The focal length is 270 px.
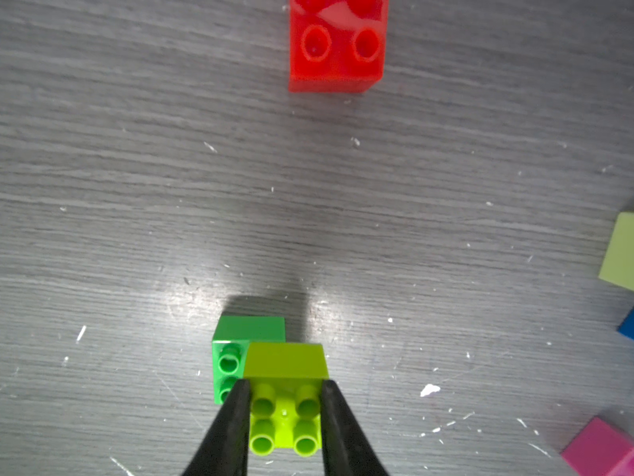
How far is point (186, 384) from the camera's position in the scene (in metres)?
0.133

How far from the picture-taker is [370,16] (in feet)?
0.289

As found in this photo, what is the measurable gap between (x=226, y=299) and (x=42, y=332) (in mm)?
90

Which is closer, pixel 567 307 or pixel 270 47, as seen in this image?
pixel 270 47

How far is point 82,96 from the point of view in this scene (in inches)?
3.80

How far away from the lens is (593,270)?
14.8cm

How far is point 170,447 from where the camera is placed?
0.465ft

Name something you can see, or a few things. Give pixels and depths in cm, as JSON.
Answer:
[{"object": "darker green brick", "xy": [245, 329], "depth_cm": 11.8}, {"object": "yellow-green lego brick", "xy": [286, 362], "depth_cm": 9.9}, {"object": "red brick", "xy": [337, 48], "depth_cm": 8.9}]

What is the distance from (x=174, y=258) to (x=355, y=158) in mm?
91

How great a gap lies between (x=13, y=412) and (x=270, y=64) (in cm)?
20.5

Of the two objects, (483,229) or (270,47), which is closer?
(270,47)

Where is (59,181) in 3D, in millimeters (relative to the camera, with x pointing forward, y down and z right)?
(102, -22, -108)

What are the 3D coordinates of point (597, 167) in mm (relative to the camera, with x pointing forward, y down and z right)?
(134, -30, 126)

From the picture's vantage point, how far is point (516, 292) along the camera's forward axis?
0.145 metres

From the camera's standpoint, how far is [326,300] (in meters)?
0.132

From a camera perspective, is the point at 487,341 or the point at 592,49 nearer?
the point at 592,49

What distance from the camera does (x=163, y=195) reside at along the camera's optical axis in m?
0.109

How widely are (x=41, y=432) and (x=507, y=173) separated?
26.4cm
